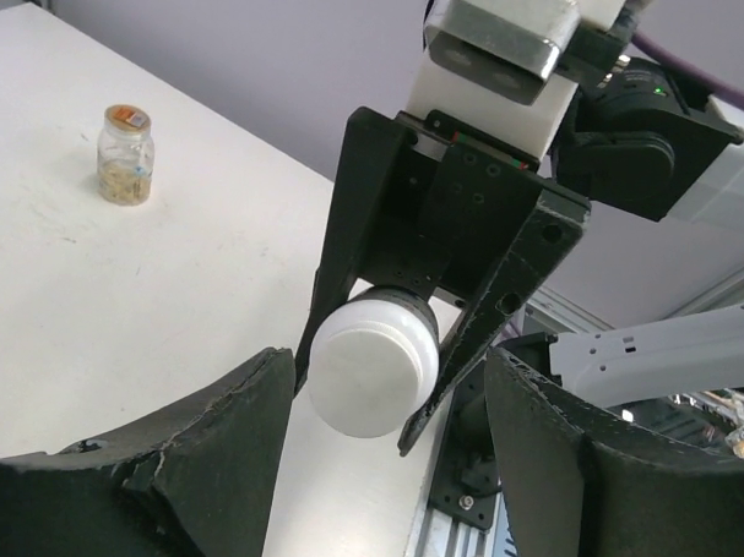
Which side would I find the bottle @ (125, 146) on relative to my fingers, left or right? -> left
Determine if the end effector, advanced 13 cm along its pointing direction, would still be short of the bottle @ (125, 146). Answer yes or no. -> Yes.
